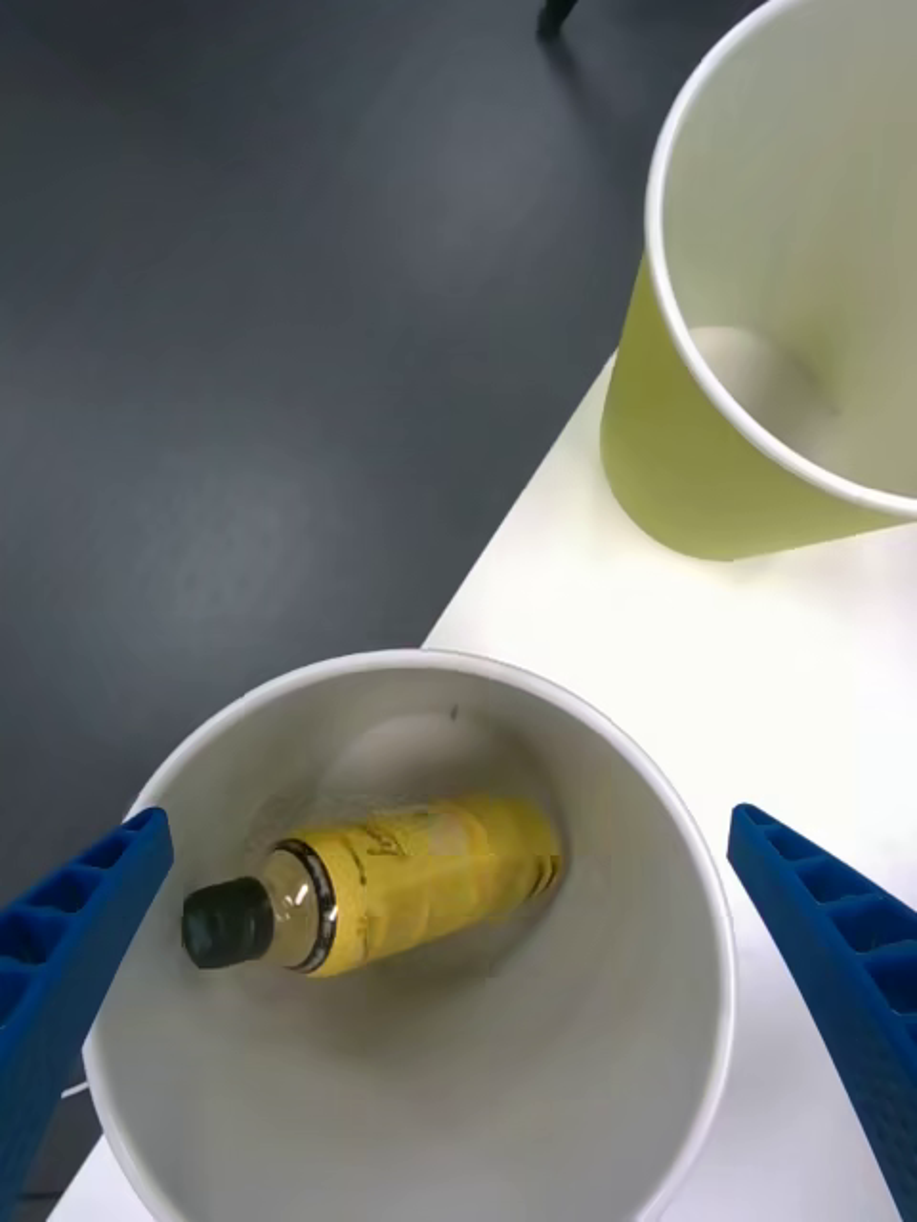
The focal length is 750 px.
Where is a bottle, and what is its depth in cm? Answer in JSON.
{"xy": [314, 902], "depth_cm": 30.4}
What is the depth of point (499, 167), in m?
1.25
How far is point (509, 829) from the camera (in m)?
0.39
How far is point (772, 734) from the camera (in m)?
0.47
